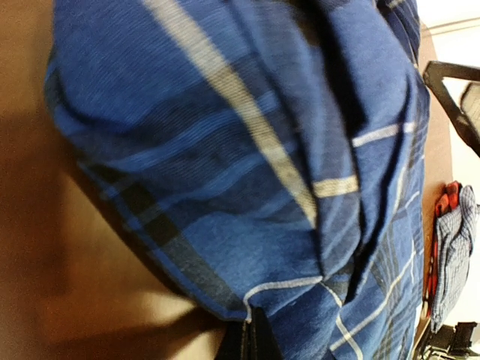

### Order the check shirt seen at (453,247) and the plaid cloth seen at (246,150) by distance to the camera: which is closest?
The plaid cloth.

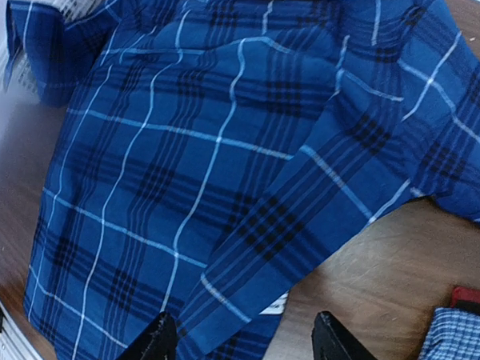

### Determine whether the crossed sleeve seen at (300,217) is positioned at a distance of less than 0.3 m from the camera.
Yes.

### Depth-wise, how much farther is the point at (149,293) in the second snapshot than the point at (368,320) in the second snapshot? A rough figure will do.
0.06 m.

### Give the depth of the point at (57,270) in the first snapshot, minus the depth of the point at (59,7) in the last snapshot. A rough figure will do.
-0.30 m.

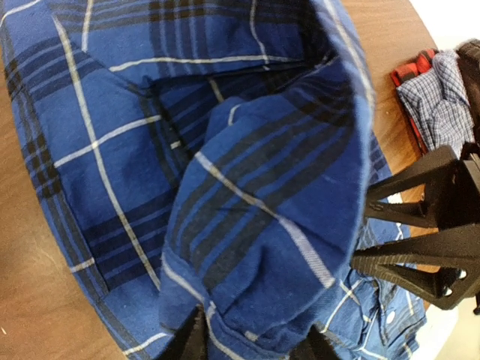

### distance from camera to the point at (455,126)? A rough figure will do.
0.24 m.

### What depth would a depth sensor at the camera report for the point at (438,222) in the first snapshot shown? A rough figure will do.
0.32 m.

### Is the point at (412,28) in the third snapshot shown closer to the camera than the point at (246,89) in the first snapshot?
No.

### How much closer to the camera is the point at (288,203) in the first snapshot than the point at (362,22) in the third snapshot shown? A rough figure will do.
0.18 m.

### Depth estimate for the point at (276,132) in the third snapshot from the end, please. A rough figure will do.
0.07 m.

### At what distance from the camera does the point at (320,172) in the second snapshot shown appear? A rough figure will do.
0.20 m.

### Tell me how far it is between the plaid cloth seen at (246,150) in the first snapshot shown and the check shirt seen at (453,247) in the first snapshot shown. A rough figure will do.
0.43 m.

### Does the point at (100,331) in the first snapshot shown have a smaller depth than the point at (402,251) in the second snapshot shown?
Yes.

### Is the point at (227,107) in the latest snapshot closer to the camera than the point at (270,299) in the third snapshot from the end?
No.

